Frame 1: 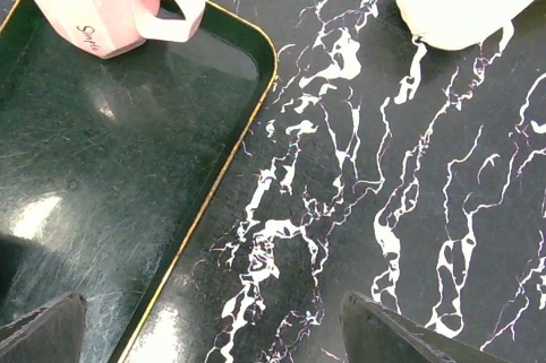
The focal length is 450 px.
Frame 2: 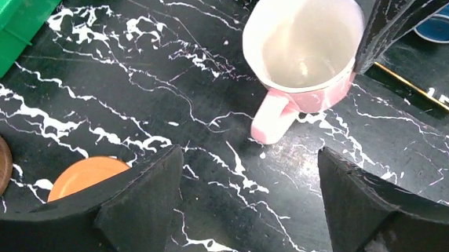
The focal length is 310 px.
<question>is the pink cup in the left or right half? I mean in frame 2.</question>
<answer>Right</answer>
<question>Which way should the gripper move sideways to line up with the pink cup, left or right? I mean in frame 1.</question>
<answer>Left</answer>
